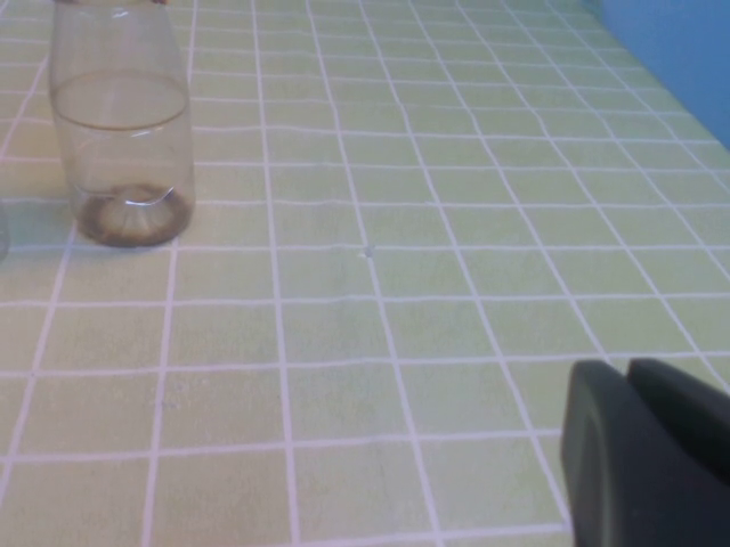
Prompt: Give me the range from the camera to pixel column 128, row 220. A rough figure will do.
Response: 13 inches

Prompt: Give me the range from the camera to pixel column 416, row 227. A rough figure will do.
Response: 15 inches

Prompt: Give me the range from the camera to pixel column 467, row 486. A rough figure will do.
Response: 10 inches

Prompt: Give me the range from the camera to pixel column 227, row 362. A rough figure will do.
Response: 12 inches

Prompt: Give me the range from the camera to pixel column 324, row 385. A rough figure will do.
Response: 12 inches

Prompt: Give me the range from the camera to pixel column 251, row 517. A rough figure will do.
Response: 10 inches

